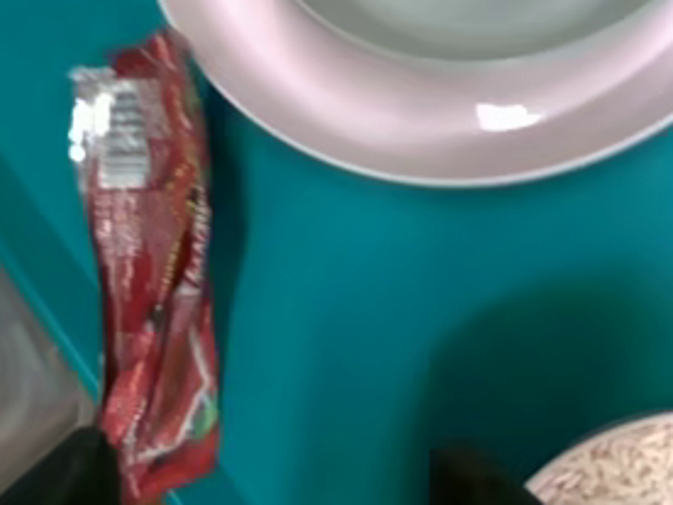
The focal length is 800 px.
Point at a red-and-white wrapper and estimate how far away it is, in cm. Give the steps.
Position in the image: (140, 137)
Edges: (128, 51), (176, 487)
Span in the image = √((176 - 128)² + (487 - 51)²) = 439 px
True span ≈ 12.9 cm
Distance from the camera = focal length × true span / span in the image = 800 × 12.9 / 439 = 23.5 cm
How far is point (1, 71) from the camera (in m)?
0.269
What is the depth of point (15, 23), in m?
0.268
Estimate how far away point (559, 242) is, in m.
0.218
